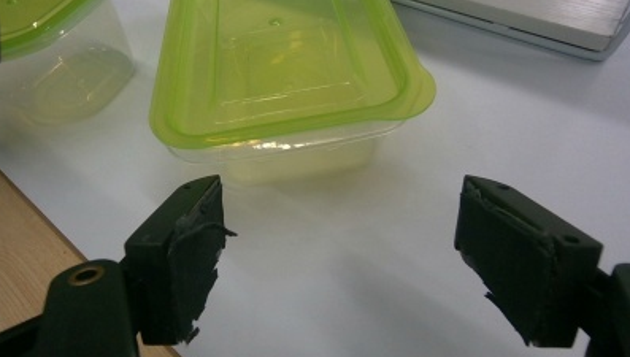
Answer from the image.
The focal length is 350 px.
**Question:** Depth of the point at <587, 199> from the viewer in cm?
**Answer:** 16

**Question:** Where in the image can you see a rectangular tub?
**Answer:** <284, 75>

